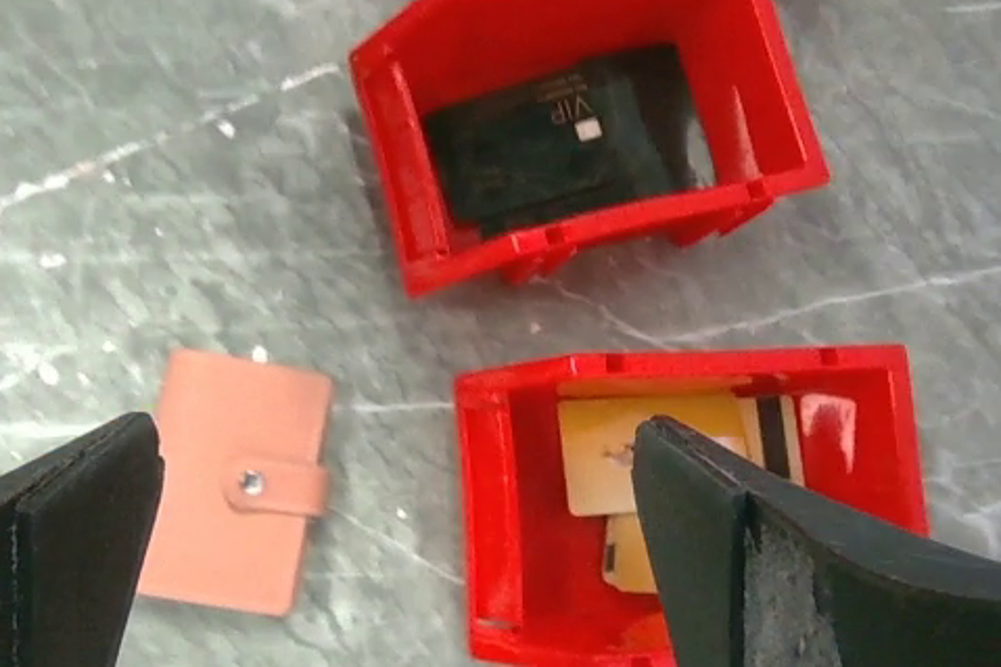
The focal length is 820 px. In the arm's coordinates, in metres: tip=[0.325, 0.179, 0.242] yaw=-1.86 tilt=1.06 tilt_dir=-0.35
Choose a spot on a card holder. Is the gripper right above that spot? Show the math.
Card holder: at (241, 421)
Going straight down, the gripper lands at: (365, 455)
Offset right in the image ~ -0.055 m
Offset up in the image ~ 0.014 m
Image right, in the arm's axes = (cos(yaw), sin(yaw)) = (cos(-1.86), sin(-1.86)) = (-0.285, -0.958)
Image up, in the arm's axes = (-sin(yaw), cos(yaw)) = (0.958, -0.285)
Move = offset right * image right + offset up * image up = -0.055 * (-0.285, -0.958) + 0.014 * (0.958, -0.285) = (0.029, 0.049) m
Target = tip + move = (0.325, 0.179) + (0.029, 0.049) = (0.354, 0.228) m
Length of the move = sqrt(0.029**2 + 0.049**2) = 0.057 m
Lined up (within 0.02 m)? 0.057 >= 0.02, so no
